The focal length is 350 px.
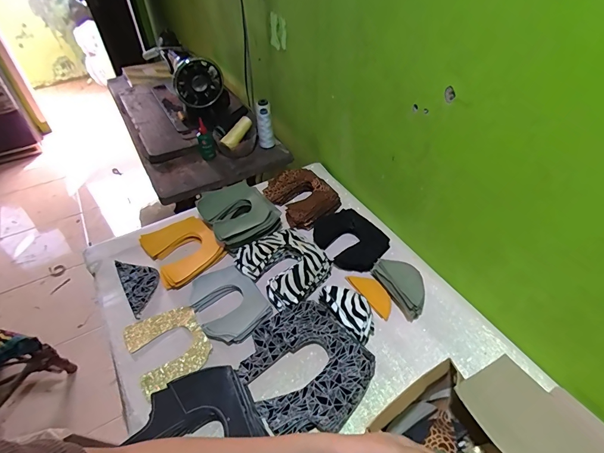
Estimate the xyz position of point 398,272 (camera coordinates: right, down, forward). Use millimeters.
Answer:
(181, 85, 662)

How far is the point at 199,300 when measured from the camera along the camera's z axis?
66.6 cm

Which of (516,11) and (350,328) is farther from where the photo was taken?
(350,328)

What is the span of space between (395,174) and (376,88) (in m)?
0.17

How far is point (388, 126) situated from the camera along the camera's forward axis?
68.0 cm

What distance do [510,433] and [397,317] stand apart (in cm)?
23.6

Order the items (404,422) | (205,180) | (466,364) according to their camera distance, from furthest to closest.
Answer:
(205,180) → (466,364) → (404,422)

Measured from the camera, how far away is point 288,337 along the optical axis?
1.967 ft

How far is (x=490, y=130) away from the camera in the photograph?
50.4cm

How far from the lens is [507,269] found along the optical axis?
1.892 feet

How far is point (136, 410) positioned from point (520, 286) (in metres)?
0.63

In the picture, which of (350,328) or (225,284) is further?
(225,284)

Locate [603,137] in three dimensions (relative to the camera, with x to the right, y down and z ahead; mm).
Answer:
(343, -101, 404)

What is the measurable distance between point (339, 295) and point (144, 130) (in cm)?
83.3

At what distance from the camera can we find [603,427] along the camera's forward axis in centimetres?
51.0

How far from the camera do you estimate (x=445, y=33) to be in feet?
1.67

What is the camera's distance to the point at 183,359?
0.61 meters

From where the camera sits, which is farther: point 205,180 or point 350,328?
point 205,180

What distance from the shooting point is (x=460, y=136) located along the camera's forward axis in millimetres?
549

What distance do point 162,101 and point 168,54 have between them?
6.70 inches

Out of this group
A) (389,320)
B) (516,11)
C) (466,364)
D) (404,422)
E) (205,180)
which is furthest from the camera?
(205,180)

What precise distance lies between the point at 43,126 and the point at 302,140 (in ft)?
7.23

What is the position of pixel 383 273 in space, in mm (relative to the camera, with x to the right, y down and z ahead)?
(160, 92, 692)
